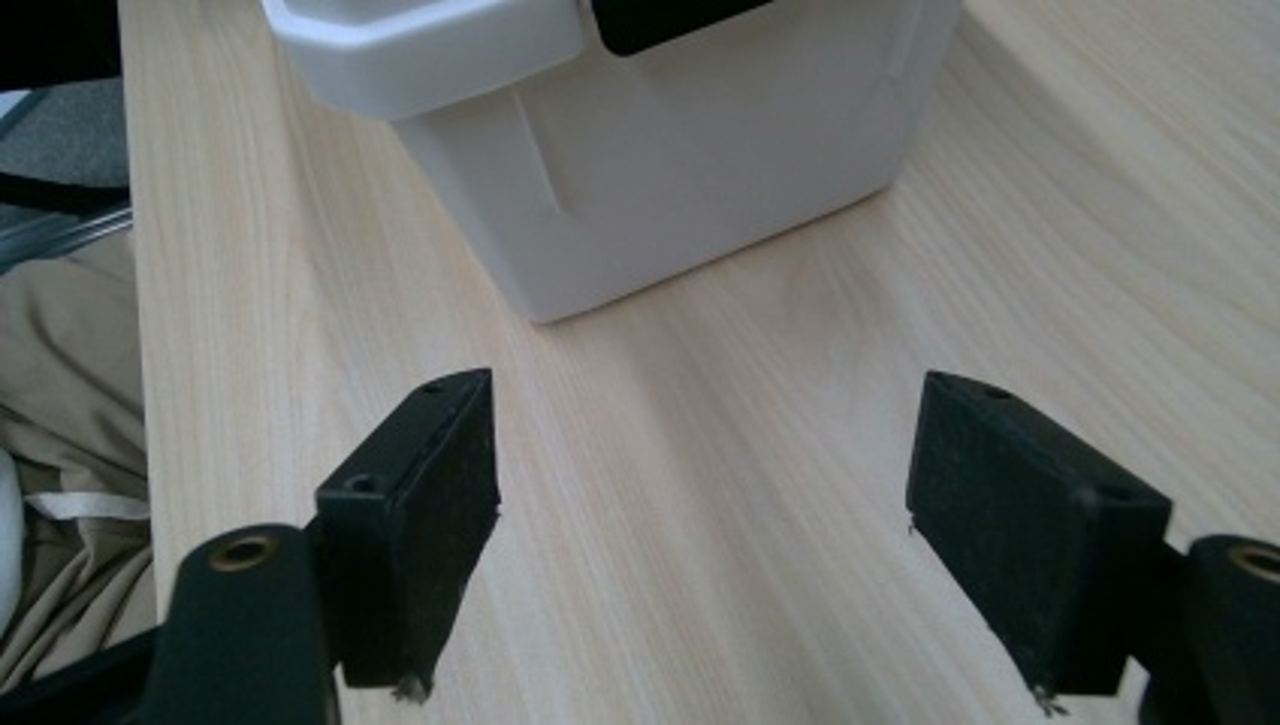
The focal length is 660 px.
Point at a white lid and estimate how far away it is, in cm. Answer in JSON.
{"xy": [393, 55], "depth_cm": 12.2}
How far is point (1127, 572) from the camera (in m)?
0.067
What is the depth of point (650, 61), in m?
0.157
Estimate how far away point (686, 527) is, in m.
0.209
